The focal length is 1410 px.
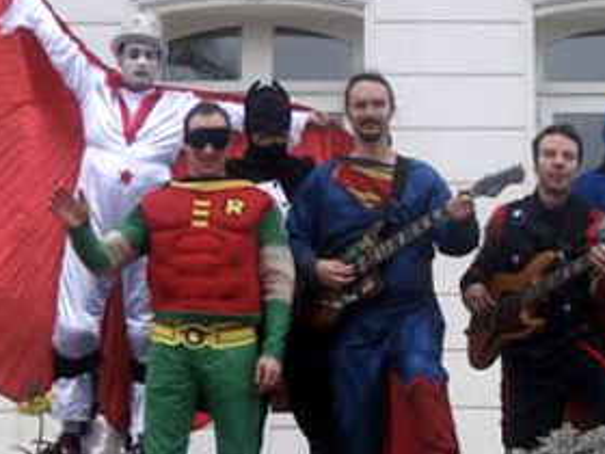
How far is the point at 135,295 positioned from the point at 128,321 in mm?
100

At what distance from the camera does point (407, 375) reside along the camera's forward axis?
453 centimetres

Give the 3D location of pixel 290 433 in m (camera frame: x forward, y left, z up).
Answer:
(8.37, 0.07, -1.22)

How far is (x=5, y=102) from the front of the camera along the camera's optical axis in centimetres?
579

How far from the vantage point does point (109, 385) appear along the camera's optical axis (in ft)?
17.1

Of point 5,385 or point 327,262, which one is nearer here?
point 327,262

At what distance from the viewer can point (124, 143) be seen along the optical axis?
5.39m

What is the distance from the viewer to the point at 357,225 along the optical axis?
15.2 ft

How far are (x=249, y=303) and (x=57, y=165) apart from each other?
1698mm

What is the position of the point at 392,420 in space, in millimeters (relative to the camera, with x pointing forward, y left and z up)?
(4611, -294, -633)

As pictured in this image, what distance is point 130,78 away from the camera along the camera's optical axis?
5.58m

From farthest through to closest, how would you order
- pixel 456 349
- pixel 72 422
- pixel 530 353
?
pixel 456 349, pixel 72 422, pixel 530 353

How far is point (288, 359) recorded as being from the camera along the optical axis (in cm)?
482

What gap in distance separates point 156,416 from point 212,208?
0.67 metres

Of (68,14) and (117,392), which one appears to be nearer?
(117,392)

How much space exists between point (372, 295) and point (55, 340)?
143cm

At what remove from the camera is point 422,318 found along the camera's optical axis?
4637mm

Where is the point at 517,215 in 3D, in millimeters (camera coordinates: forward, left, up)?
(4515, -692, 39)

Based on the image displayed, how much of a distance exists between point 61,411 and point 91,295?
45 centimetres

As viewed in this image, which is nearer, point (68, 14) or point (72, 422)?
point (72, 422)

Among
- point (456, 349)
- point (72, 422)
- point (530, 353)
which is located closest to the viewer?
point (530, 353)

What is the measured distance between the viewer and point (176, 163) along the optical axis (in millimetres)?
5356

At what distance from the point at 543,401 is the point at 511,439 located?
0.17m
